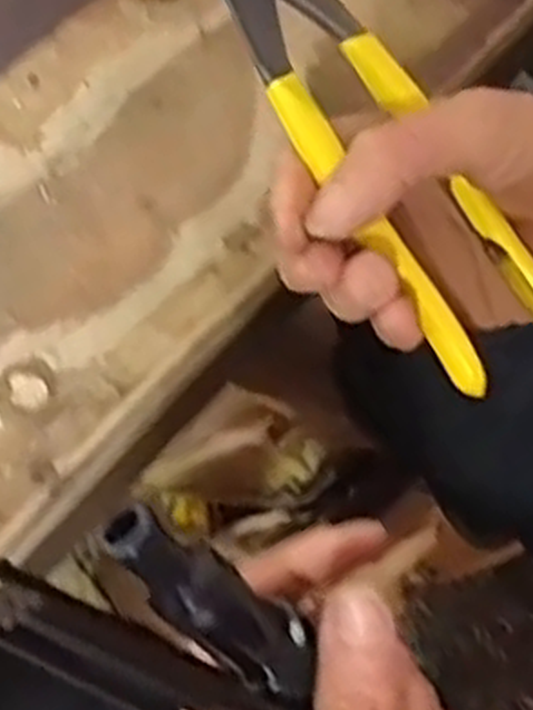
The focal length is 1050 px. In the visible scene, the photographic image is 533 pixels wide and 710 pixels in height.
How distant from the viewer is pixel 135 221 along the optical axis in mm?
459

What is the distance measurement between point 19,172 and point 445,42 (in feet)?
0.657

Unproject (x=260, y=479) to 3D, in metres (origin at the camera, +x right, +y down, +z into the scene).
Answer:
(-0.005, 0.123, 1.079)

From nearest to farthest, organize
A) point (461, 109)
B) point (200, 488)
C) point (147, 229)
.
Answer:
point (461, 109) < point (147, 229) < point (200, 488)

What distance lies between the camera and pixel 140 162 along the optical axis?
18.40 inches

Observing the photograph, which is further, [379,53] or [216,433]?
[216,433]

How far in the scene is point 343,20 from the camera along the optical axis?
31.6 centimetres

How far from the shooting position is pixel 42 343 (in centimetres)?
44.7

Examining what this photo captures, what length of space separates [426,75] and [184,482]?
0.706 metres

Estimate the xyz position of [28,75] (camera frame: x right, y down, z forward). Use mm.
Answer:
(-111, -132, 494)

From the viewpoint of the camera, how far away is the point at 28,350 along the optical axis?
1.468ft

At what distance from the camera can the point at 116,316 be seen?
1.462 ft

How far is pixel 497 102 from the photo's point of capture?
0.291m

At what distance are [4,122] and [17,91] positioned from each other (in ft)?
0.056

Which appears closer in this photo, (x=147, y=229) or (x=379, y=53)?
(x=379, y=53)

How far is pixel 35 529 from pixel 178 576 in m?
0.194

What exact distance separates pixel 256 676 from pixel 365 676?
26mm

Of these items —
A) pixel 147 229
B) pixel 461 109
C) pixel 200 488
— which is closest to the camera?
pixel 461 109

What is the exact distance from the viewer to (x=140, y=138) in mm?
472

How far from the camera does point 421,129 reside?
0.287 m

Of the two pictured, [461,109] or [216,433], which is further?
[216,433]

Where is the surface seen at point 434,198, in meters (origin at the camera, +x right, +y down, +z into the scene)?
(0.054, -0.051, 0.332)

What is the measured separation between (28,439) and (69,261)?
78 millimetres
